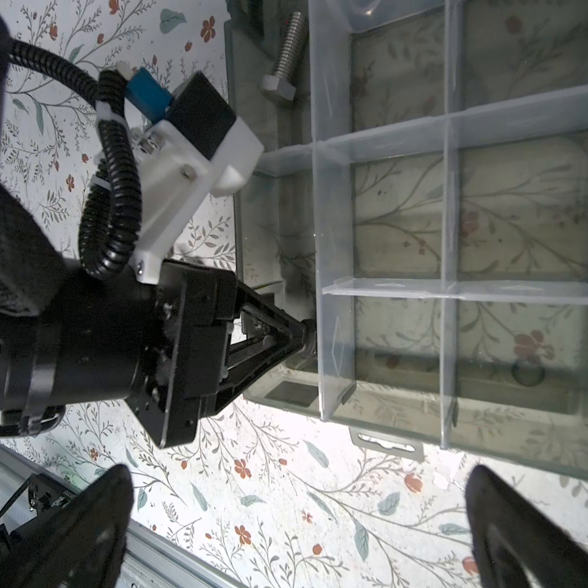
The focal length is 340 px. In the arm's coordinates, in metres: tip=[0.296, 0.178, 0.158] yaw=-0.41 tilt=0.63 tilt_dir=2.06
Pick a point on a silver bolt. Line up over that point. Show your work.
Silver bolt: pixel (284, 62)
Going straight down, the gripper lands at: (407, 353)
Error right in the picture: about -0.080 m
Error up in the picture: about 0.182 m
Picture right, in the arm's axes = (cos(yaw), sin(yaw)) = (cos(-0.41), sin(-0.41)) = (0.917, -0.399)
Picture up, in the arm's axes = (-sin(yaw), cos(yaw)) = (0.399, 0.917)
Move = error right * picture right + error up * picture up = -0.080 * (0.917, -0.399) + 0.182 * (0.399, 0.917) = (-0.001, 0.199) m
New position = tip + move = (0.296, 0.178) + (-0.001, 0.199) = (0.295, 0.377) m
Distance to move = sqrt((-0.001)^2 + 0.199^2) = 0.199 m
Lined up already (within 0.02 m)? 0.199 >= 0.02, so no
